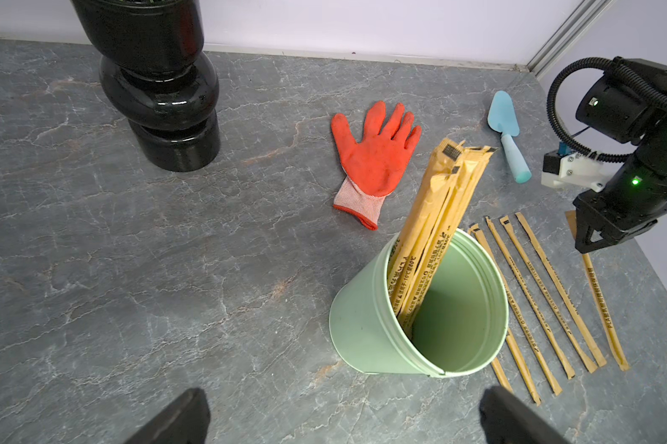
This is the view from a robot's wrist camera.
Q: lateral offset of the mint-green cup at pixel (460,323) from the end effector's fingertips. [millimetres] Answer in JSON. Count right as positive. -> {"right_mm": 109}
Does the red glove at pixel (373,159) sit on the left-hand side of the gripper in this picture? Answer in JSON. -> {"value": false}
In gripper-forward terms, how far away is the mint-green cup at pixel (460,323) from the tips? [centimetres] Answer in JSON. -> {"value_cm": 14}
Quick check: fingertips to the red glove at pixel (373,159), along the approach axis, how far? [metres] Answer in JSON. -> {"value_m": 0.37}
